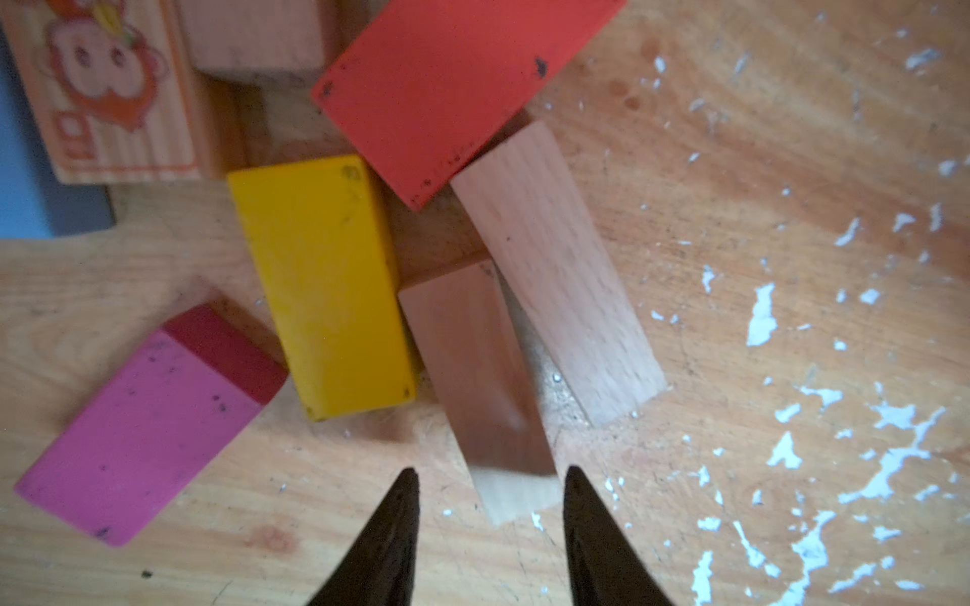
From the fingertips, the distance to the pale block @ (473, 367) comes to 3 centimetres.
